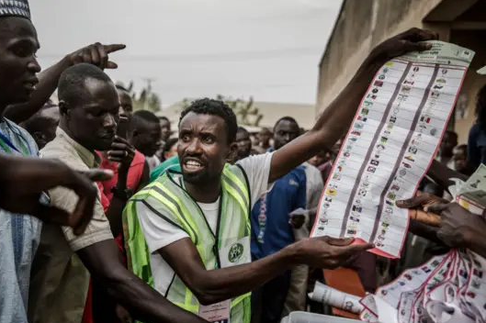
Operator: Give your best guess for how wide the ballot paper at (392,146) is.
1: 0.4 meters 2: 0.2 meters
Robot: 2
Operator: Which one's further back, the man in blue shirt at (276,230) or the ballot paper at (392,146)?
1: the man in blue shirt 2: the ballot paper
Robot: 1
Operator: Estimate the actual length of the ballot paper at (392,146).
1: 0.9 meters 2: 0.5 meters
Robot: 2
